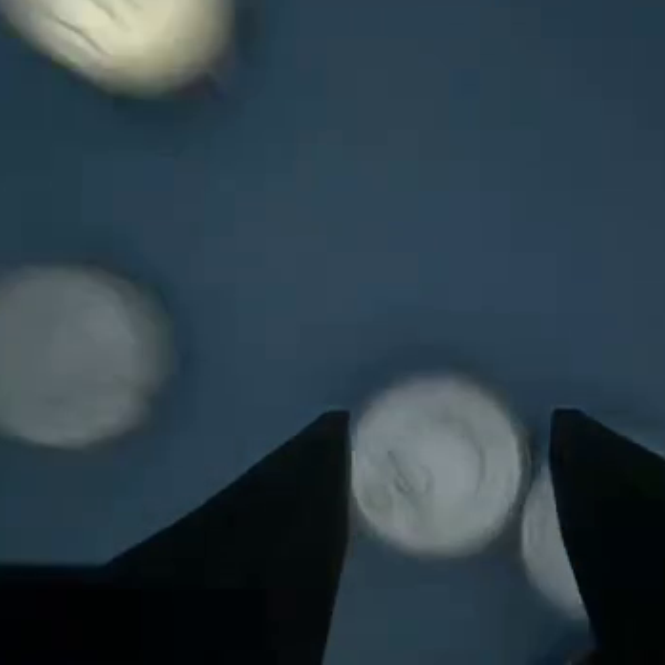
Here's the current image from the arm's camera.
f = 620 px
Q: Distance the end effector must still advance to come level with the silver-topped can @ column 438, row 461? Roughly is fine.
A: Approx. 15 centimeters.
